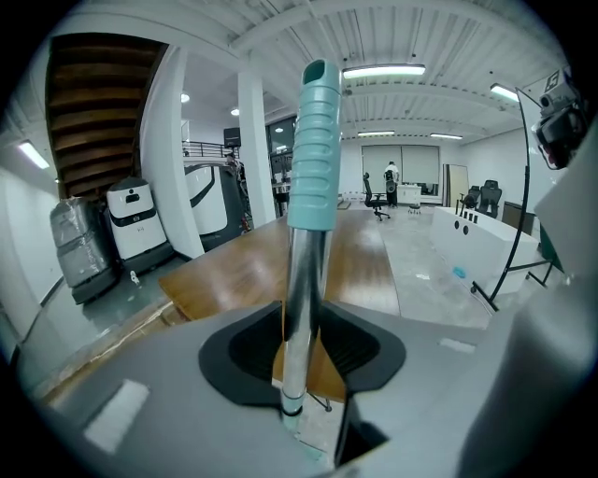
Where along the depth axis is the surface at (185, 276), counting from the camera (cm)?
32.6 cm.
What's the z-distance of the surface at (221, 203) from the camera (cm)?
Maybe 154.8 cm.
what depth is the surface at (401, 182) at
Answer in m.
About 5.035 m.
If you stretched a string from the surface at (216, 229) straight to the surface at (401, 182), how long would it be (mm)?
Best guess: 6661 mm.
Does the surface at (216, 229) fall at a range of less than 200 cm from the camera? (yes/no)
yes
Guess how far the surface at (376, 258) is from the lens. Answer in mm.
341 mm.
